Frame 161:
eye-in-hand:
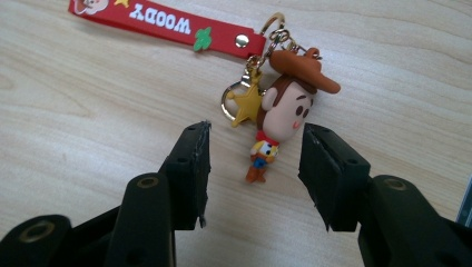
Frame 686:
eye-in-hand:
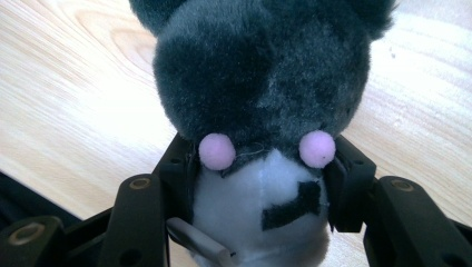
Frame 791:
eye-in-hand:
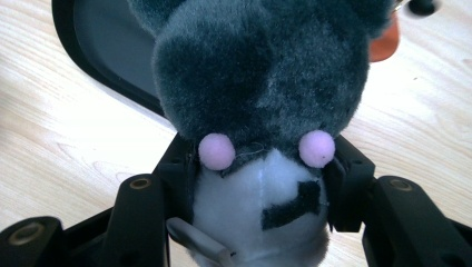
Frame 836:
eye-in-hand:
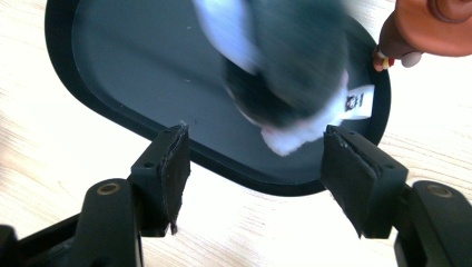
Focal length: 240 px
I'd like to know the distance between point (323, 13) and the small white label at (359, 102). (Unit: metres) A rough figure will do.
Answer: 0.08
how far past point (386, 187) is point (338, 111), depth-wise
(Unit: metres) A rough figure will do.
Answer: 0.14
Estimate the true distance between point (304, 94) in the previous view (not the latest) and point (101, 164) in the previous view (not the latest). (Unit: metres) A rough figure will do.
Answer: 0.28
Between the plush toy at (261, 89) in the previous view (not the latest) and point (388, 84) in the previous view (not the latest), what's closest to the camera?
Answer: plush toy at (261, 89) in the previous view (not the latest)
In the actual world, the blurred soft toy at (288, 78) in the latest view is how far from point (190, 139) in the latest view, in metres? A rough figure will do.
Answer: 0.11
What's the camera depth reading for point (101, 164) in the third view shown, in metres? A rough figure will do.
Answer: 0.28
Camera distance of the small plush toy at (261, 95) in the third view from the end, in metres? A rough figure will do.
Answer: 0.07
